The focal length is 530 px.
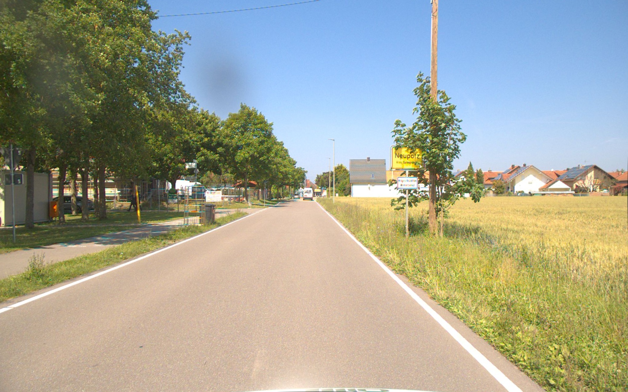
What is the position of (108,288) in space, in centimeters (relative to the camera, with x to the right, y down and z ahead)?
(-340, 147, 851)

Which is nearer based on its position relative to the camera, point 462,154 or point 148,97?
point 462,154

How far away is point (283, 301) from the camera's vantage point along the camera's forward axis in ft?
24.7

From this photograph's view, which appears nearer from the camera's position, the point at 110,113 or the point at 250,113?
the point at 110,113

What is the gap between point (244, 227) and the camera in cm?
2375

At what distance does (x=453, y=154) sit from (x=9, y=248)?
40.5ft

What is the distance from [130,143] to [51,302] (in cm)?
2543

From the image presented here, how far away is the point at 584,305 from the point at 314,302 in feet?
11.3

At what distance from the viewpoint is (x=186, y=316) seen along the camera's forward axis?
664 cm

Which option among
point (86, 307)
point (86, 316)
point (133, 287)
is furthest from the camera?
point (133, 287)

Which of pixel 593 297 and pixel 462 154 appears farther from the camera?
pixel 462 154

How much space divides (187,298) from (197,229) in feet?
46.1

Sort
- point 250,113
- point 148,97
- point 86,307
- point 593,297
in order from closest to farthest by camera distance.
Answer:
point 593,297 → point 86,307 → point 148,97 → point 250,113

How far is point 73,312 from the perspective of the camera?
674 centimetres

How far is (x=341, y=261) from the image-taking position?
12.2 meters

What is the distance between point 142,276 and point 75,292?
5.17 feet

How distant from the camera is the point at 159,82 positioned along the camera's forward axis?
3578 cm

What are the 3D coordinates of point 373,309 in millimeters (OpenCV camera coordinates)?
(724, 1482, 7013)

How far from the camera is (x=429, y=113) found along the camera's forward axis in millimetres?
15385

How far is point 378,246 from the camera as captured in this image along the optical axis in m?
13.8

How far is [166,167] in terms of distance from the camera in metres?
52.9

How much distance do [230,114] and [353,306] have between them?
54.8 meters

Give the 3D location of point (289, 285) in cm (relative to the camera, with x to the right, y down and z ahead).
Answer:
(-50, 147, 880)
